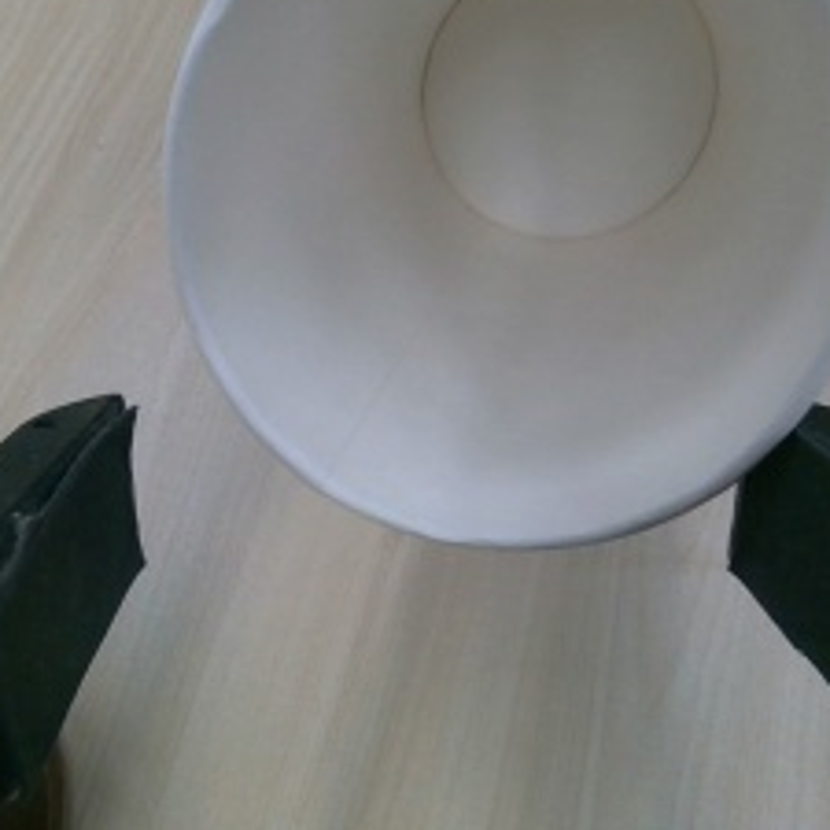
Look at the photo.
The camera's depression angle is 71 deg.
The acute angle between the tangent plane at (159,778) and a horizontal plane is 0 deg.
